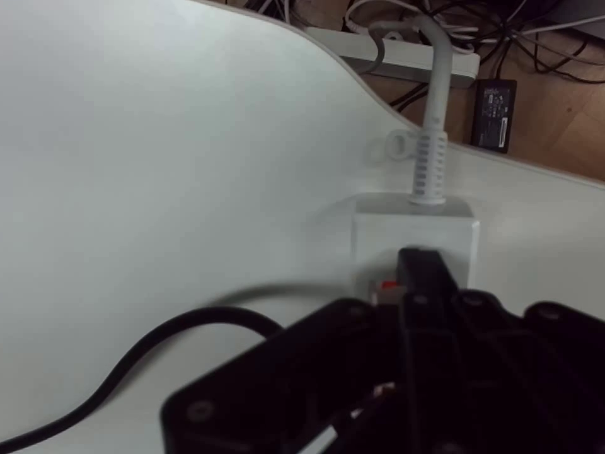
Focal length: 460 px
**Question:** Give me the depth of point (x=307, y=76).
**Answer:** Depth: 198 millimeters.

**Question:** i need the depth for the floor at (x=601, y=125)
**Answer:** The camera is 855 millimeters from the floor at (x=601, y=125).

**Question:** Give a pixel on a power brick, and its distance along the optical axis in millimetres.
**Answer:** (x=493, y=117), 852 millimeters

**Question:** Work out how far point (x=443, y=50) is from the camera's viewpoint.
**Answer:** 200 millimeters or so.

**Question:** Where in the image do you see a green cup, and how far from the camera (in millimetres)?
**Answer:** I can't answer that: there isn't a green cup in the photo.

